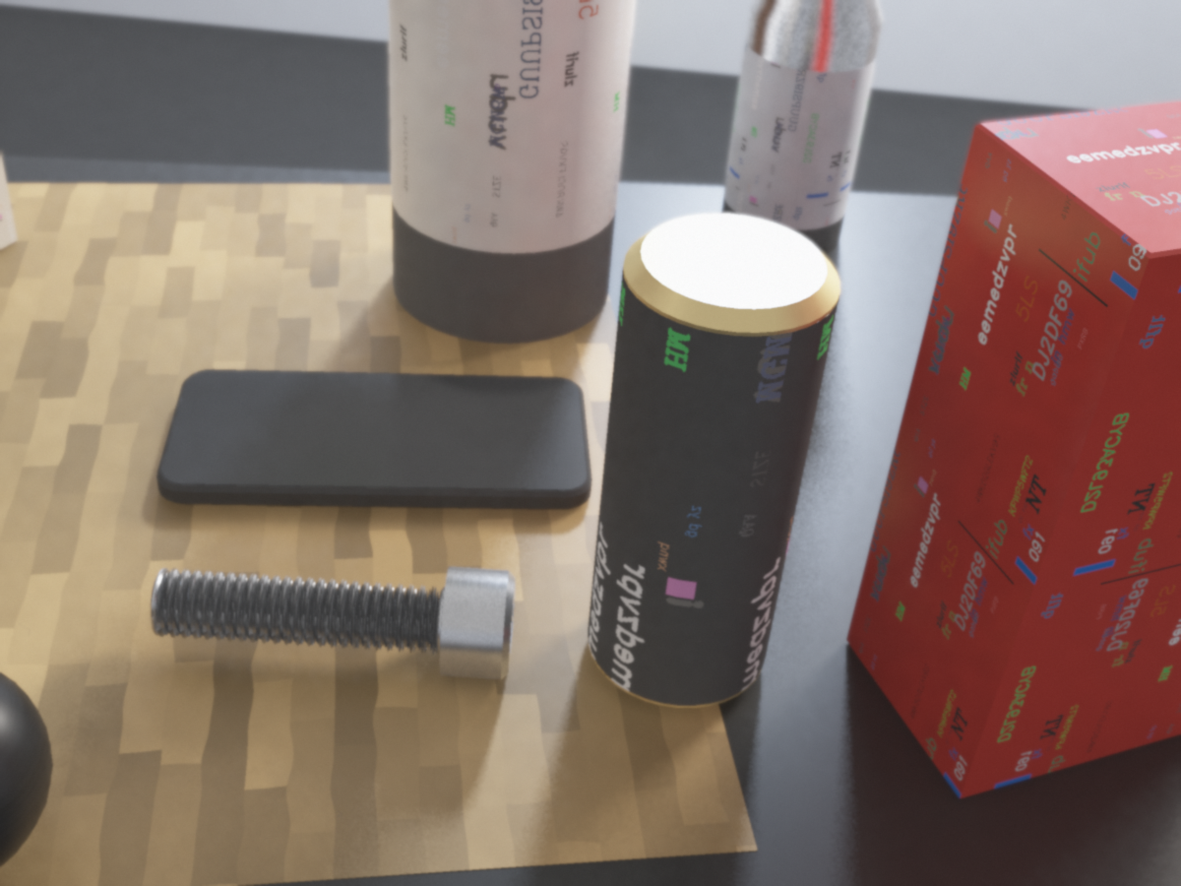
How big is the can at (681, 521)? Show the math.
Real size ≈ 13.8 cm
Edges: (645, 700), (744, 217)
Size in the image = sqrt((744 - 645)^2 + (700 - 217)^2) = 493 px
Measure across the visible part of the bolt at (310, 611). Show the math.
Real size ≈ 10.1 cm
Edges: (151, 601), (512, 625)
Size in the image = sqrt((512 - 151)^2 + (625 - 601)^2) = 362 px
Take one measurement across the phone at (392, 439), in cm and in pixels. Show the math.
Real size ≈ 14.1 cm
Edges: (167, 436), (588, 442)
Size in the image = sqrt((588 - 167)^2 + (442 - 436)^2) = 421 px
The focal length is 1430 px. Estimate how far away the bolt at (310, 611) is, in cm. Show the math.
Depth = focal length * real size / size in the image = 1430 * 10.1 / 362 = 39.9 cm
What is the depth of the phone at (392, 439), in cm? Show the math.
Depth = focal length * real size / size in the image = 1430 * 14.1 / 421 = 47.9 cm
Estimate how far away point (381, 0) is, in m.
2.88
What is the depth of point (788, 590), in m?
0.45
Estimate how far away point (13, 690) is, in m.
0.34
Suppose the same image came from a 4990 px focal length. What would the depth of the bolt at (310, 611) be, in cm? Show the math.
Depth = focal length * real size / size in the image = 4990 * 10.1 / 362 = 139.2 cm
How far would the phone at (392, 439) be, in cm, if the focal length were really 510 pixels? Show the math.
Depth = focal length * real size / size in the image = 510 * 14.1 / 421 = 17.1 cm
